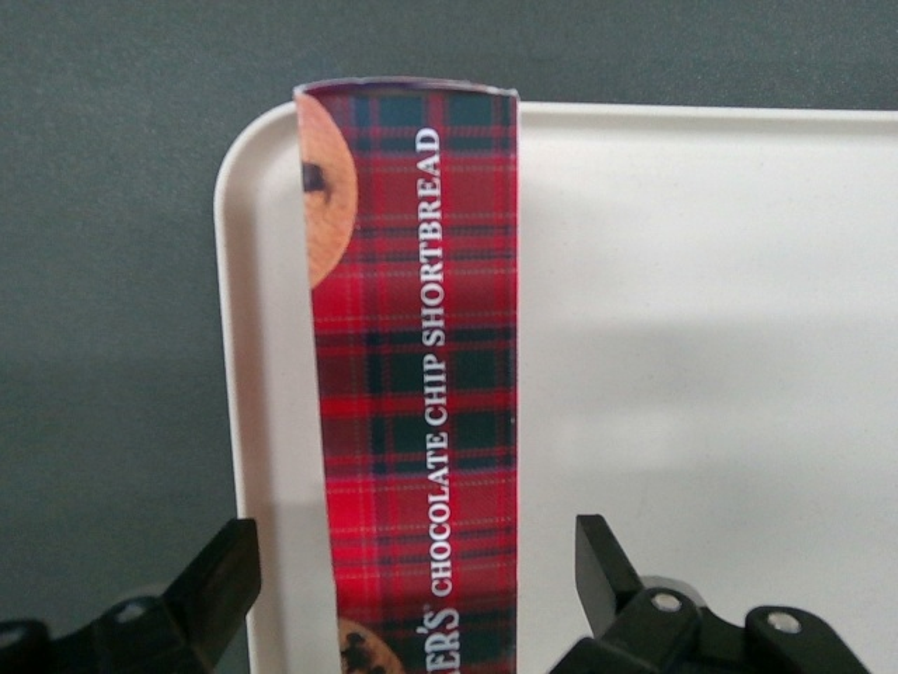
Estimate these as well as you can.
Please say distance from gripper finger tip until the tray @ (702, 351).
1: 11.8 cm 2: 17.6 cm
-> 1
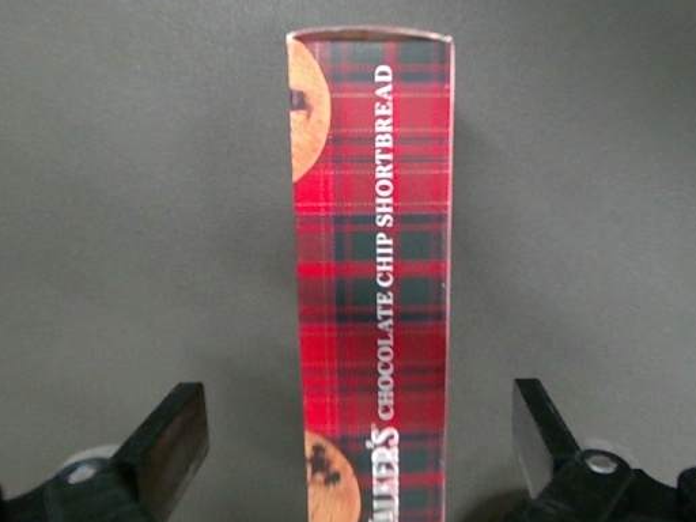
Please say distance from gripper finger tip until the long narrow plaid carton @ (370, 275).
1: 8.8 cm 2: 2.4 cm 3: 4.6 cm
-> 3
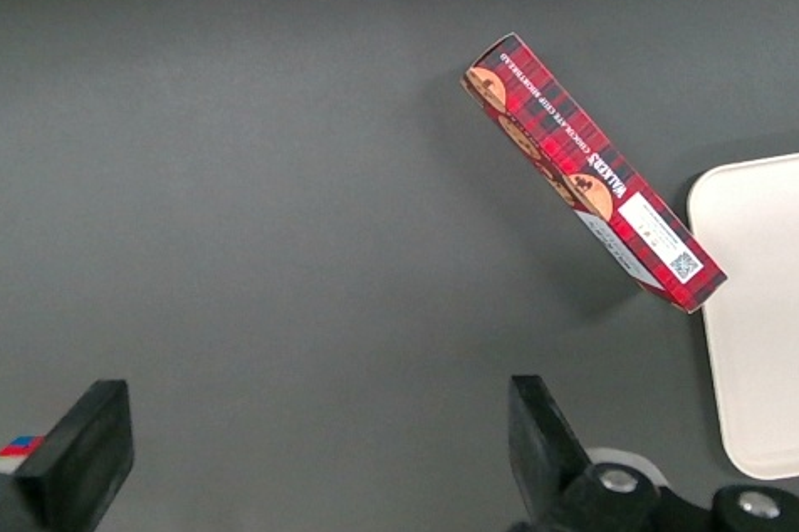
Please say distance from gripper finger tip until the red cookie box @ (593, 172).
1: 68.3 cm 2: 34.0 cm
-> 2
